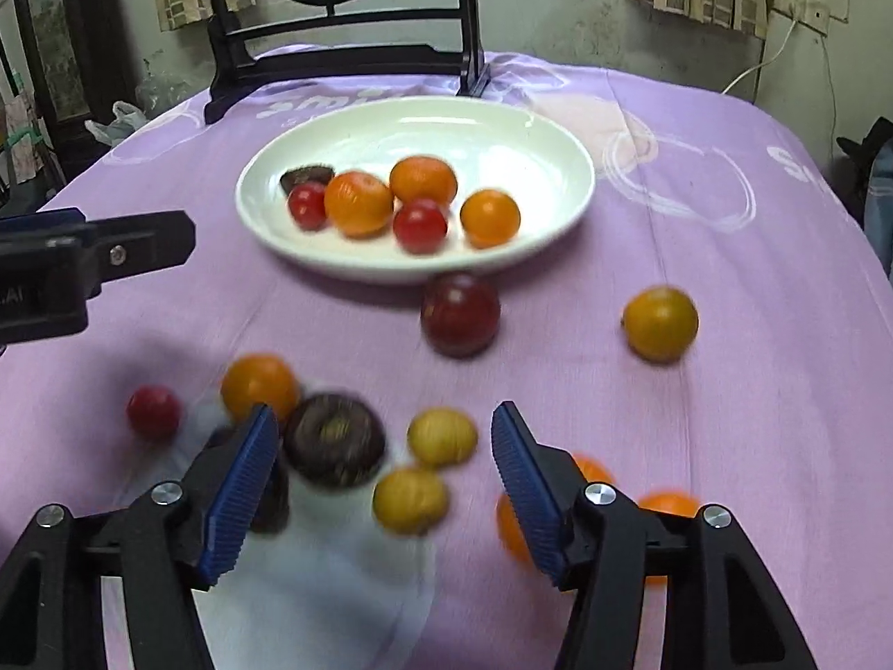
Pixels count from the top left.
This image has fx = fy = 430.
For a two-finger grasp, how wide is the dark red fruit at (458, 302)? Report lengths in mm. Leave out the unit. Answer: 37
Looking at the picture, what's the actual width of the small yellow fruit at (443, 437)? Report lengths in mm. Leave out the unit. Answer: 27
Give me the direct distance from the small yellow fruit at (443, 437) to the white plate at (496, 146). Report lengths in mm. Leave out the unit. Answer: 270
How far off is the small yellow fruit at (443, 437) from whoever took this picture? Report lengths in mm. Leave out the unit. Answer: 158
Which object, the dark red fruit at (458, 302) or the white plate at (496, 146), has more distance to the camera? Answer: white plate
